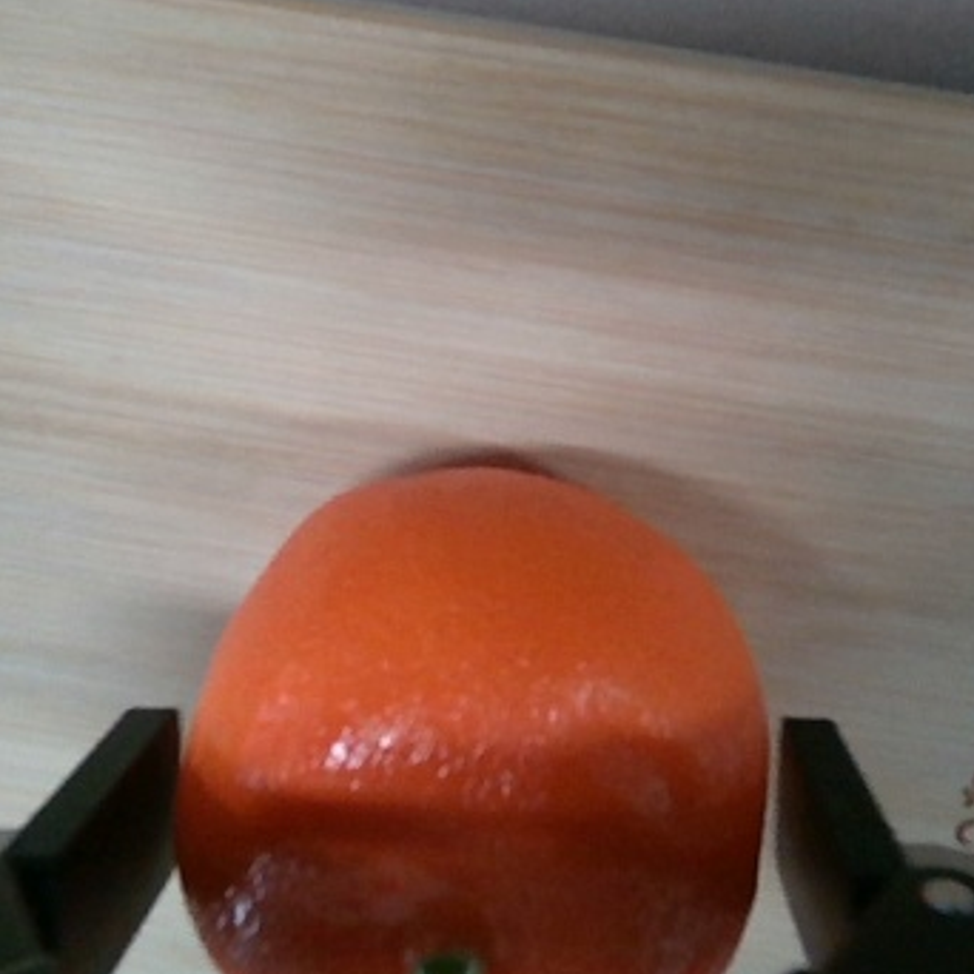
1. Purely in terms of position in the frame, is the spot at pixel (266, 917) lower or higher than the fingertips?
lower
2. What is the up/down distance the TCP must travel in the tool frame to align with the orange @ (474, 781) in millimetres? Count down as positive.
-23
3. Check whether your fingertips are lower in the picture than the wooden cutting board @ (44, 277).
yes
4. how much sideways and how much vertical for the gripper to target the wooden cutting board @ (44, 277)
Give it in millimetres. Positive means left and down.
61, -76
